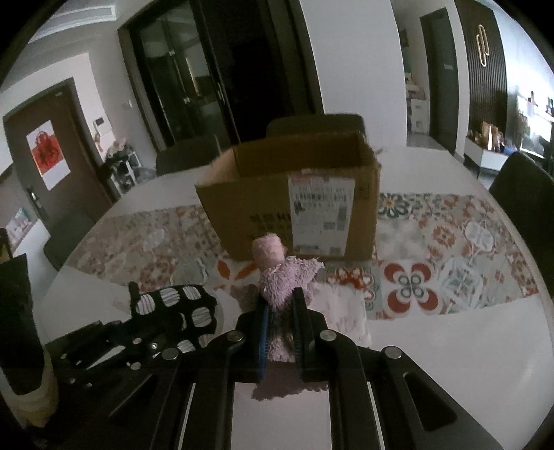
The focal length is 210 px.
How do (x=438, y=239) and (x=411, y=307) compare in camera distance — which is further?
(x=438, y=239)

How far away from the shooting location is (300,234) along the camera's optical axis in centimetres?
28.8

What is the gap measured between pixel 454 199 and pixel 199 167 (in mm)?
886

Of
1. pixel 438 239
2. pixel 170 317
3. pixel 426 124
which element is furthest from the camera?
pixel 426 124

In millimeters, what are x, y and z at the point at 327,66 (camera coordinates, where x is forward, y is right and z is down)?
(1018, 302, -1107)

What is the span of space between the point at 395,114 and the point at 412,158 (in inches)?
37.58

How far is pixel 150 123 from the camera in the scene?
1.515 metres

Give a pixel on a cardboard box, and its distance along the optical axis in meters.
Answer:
(297, 200), 0.250 meters

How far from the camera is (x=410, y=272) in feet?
0.886

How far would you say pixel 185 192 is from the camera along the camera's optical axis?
64.5 centimetres

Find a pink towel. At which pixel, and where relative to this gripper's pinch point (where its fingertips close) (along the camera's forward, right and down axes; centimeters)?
(284, 277), offset (-1.8, 0.1, -1.6)

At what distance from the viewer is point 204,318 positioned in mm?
170

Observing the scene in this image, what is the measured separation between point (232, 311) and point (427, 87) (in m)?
3.873

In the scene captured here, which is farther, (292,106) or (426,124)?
(426,124)

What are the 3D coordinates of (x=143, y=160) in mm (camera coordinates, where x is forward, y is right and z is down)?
(1779, -1419, -810)

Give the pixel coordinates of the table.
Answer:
(467, 346)

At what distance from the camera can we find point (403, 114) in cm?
111.8

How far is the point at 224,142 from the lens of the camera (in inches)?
66.29

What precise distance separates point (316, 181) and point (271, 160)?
17.0 centimetres

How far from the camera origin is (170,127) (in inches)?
64.37
